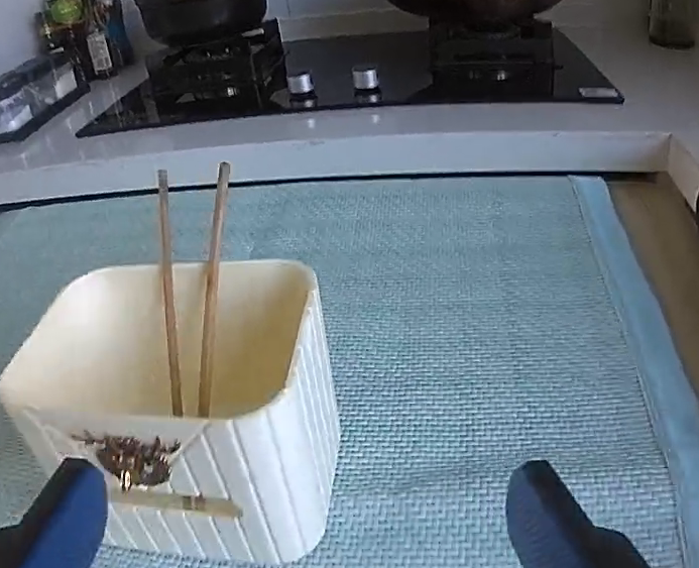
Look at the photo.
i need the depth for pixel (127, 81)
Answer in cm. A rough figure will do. About 107 centimetres.
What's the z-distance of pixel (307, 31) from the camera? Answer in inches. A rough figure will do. About 45 inches.
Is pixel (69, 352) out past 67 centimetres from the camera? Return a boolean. False
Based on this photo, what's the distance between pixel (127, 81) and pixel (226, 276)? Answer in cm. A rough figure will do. About 87 centimetres.
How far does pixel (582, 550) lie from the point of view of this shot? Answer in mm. About 85 millimetres.
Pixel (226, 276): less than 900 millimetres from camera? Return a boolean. True
